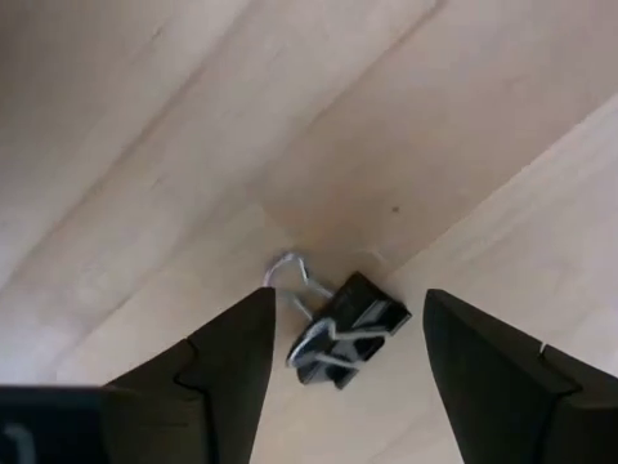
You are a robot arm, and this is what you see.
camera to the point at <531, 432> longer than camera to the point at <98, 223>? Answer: no
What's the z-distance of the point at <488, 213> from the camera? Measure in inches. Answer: 4.6 inches
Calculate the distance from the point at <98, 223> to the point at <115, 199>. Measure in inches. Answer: 0.4 inches
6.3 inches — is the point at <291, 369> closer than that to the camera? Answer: yes
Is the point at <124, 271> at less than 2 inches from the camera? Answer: no
